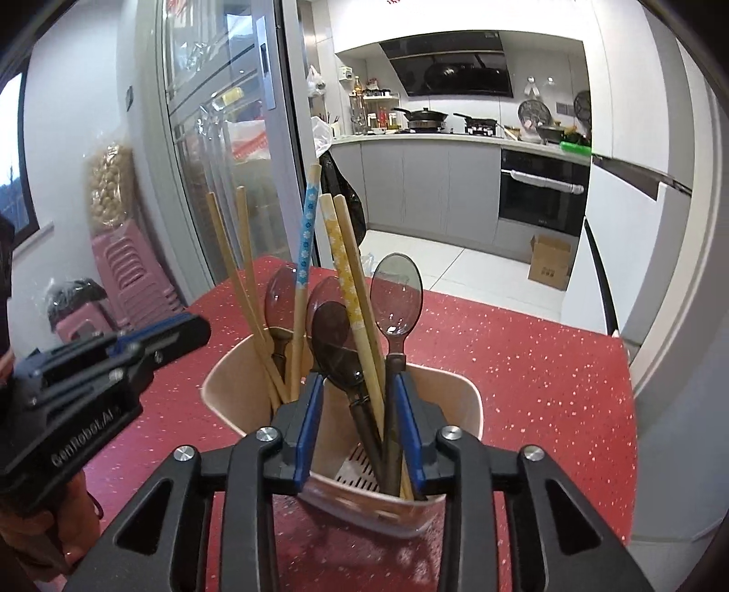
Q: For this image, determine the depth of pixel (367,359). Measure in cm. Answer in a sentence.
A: From the lens, pixel (367,359) is about 15.7 cm away.
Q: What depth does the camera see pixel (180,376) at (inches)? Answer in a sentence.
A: In this image, the depth of pixel (180,376) is roughly 13.4 in.
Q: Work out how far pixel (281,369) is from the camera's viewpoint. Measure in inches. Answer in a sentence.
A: Pixel (281,369) lies at roughly 7.4 in from the camera.
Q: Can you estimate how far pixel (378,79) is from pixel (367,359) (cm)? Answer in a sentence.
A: distance from pixel (367,359) to pixel (378,79) is roughly 264.4 cm
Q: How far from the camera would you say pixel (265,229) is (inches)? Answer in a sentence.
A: Seen from the camera, pixel (265,229) lies at a depth of 30.1 in.
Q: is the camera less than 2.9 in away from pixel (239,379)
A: No.
